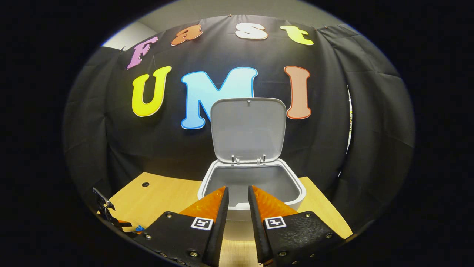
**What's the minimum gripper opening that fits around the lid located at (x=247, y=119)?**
approx. 18.9 cm

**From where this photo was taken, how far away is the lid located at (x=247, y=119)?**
approx. 28.3 cm

